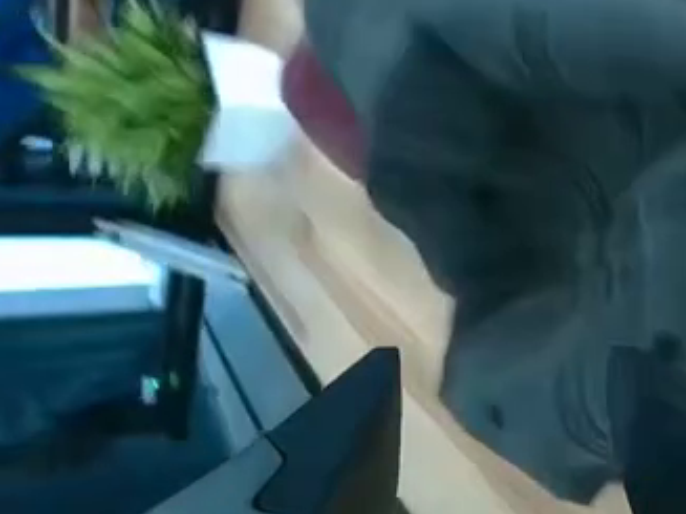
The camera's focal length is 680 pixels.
[request] Which object, the dark grey cap near (561, 208) or the small green plant near (131, 84), has more distance to the camera?
[reply] The small green plant.
[request] Does the gap between the lens and pixel (510, 7) exceed 5 inches?
[reply] Yes.
[request] Camera distance of pixel (517, 420)? Round it. Write numbers in words.
[reply] Eight inches.
[request] Looking at this photo, is pixel (548, 458) or pixel (680, 479) farther from where the picture was taken?
[reply] Pixel (548, 458).
[request] How far away from the viewer does pixel (439, 475) sit? Round it. Write numbers in words.
[reply] Fourteen inches.
